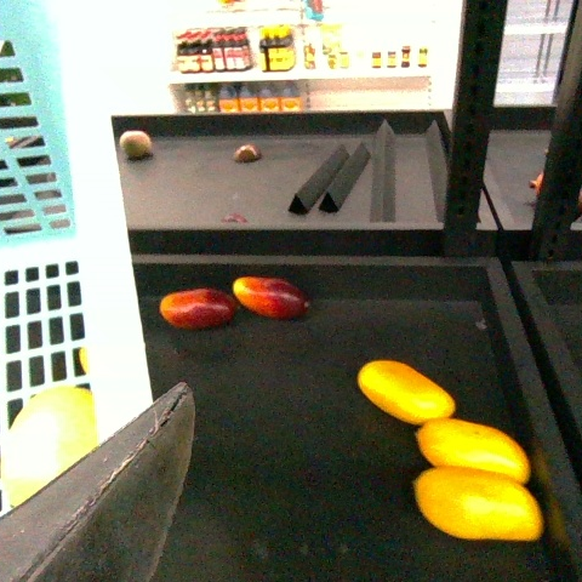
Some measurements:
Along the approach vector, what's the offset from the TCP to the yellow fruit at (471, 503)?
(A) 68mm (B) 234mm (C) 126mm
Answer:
B
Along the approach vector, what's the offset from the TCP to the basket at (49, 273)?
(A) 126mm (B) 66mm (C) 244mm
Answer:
C
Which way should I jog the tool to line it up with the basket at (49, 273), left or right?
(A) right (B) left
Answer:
B
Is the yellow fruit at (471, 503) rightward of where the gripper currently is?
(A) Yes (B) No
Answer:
A
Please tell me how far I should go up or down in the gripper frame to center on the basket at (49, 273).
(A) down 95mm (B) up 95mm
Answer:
A
